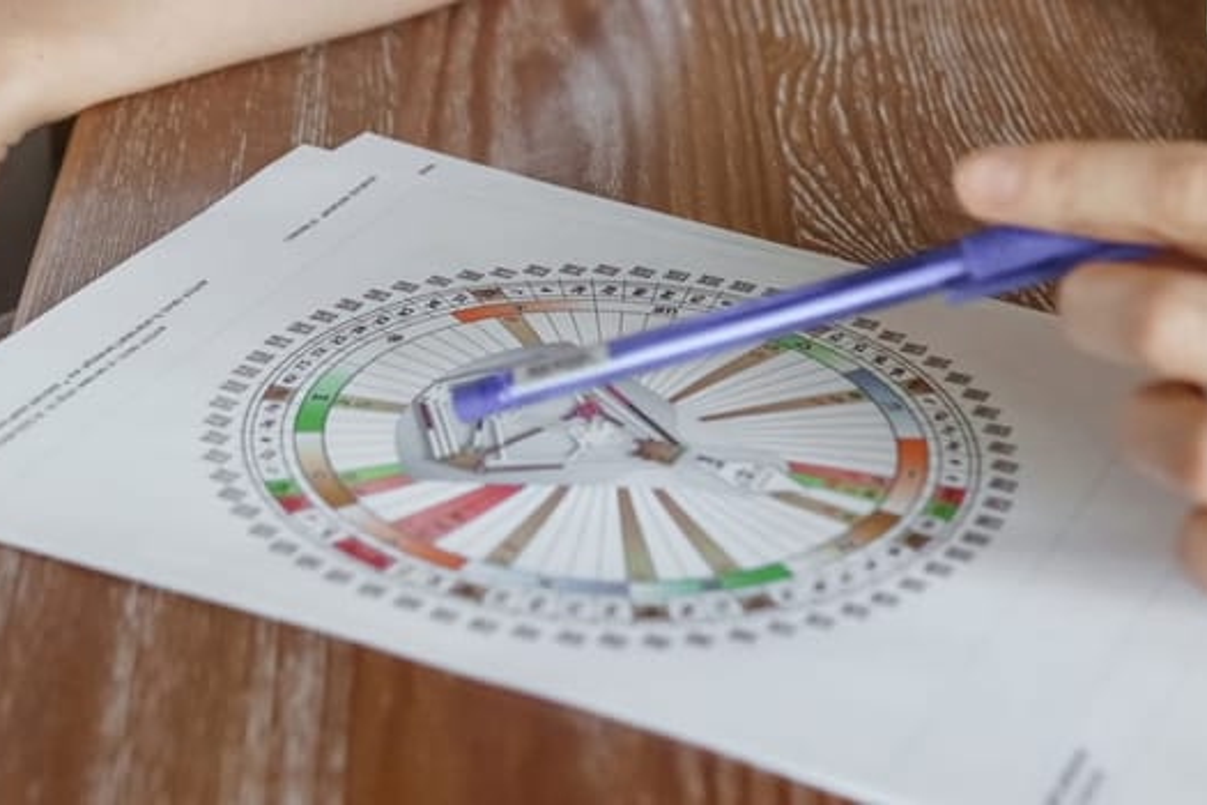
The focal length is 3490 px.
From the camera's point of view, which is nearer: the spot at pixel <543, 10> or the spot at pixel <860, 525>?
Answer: The spot at pixel <860, 525>
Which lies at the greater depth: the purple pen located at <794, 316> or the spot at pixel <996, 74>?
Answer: The spot at pixel <996, 74>
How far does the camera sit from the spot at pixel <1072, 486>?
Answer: About 56.8 centimetres
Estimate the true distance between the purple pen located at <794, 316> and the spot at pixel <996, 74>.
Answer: About 20.5 centimetres
